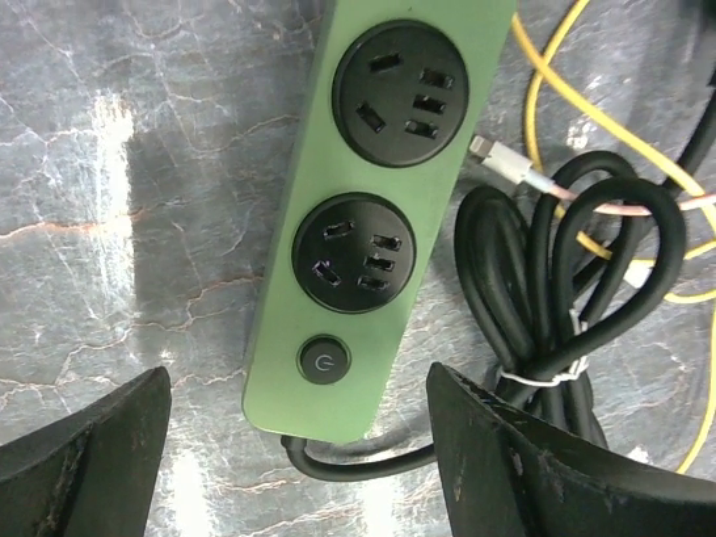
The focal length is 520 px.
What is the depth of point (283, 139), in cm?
16.6
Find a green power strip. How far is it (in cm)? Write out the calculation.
Position in the image: (365, 177)
Edge pixels: (288, 183), (438, 231)
Apparent size = √((438 − 288)² + (231 − 183)²) = 157 px
Physical size ≈ 4.7 cm
Depth = focal length × physical size ÷ apparent size = 520 × 4.7 ÷ 157 = 15.6 cm
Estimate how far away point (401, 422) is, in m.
0.217
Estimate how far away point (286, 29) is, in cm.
15.3
